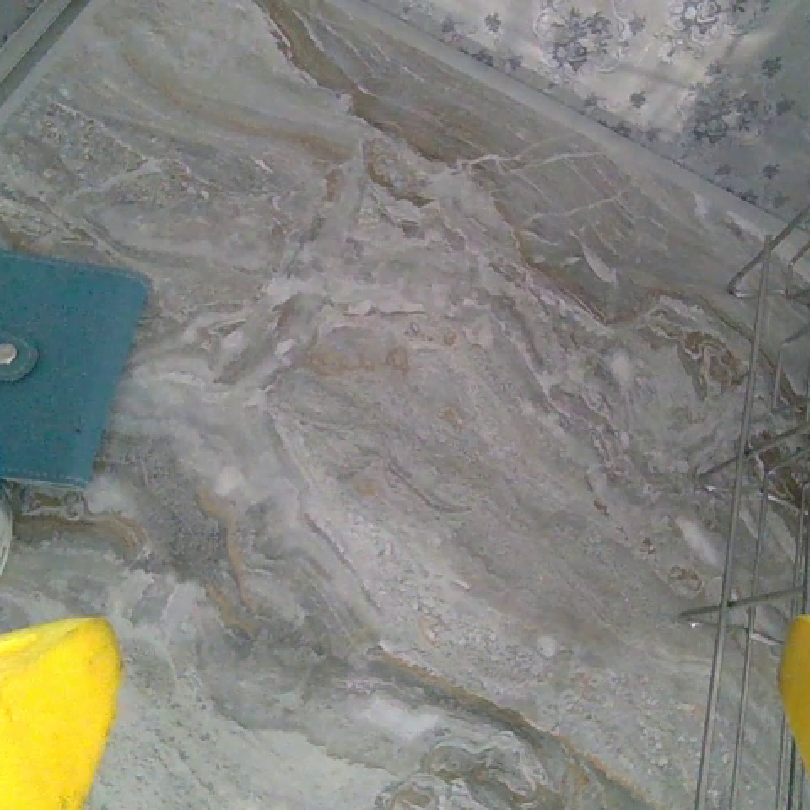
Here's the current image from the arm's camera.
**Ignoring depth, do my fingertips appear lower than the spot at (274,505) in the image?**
Yep.

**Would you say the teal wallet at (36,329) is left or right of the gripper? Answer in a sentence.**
The side of the gripper that the teal wallet at (36,329) is on is the left.

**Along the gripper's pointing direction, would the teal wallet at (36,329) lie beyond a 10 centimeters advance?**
yep

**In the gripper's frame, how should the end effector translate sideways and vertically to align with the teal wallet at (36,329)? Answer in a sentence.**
To line the gripper up with the teal wallet at (36,329) in its own frame, it should move 18.4 centimeters to the left and 2.4 centimeters down.

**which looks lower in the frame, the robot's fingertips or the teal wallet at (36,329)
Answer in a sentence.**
The robot's fingertips are lower in the frame.

